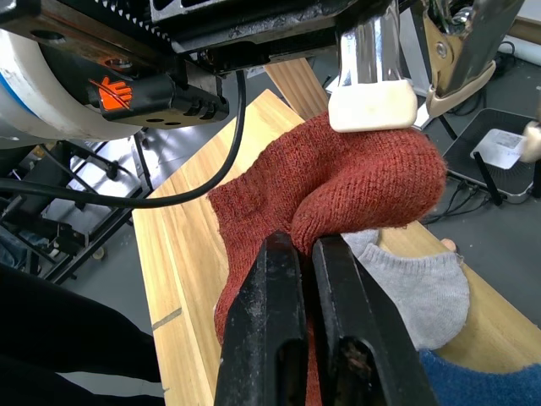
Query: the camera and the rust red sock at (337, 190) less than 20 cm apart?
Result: Yep
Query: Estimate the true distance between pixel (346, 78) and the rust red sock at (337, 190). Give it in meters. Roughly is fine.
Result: 0.03 m
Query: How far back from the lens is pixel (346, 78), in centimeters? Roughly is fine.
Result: 8 cm
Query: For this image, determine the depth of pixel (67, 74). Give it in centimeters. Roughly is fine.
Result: 11 cm
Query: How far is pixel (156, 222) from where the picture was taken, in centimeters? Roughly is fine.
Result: 50 cm
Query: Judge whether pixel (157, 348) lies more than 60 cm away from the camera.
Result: Nope
